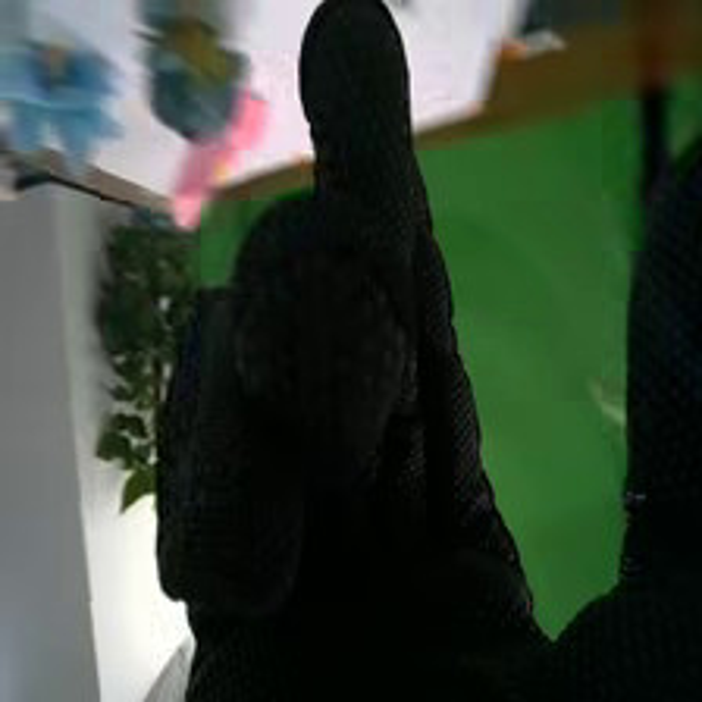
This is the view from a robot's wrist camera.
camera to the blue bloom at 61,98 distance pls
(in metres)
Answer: approx. 0.17m
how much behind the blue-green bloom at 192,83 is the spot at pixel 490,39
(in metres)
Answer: approx. 0.06m
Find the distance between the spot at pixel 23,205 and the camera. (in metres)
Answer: approx. 2.44m
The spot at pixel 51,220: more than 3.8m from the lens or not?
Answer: no
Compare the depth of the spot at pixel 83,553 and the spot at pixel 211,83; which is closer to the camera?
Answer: the spot at pixel 211,83
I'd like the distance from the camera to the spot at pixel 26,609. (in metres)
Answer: approx. 2.52m
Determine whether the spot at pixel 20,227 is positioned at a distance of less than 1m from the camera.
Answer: no
